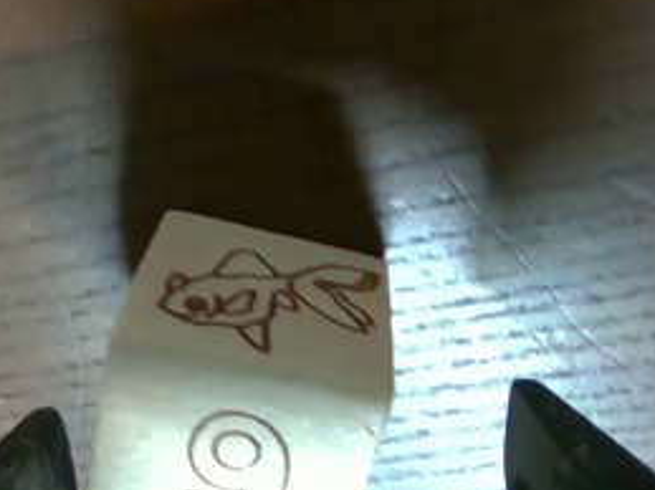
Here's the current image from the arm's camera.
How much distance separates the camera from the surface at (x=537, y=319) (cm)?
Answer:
11.5
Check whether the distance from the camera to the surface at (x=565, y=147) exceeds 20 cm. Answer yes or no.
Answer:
no
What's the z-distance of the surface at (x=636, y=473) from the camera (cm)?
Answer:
7.6
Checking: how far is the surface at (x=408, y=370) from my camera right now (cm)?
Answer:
12.0
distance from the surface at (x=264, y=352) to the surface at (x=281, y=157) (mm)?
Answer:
26
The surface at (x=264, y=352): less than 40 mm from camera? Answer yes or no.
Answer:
no
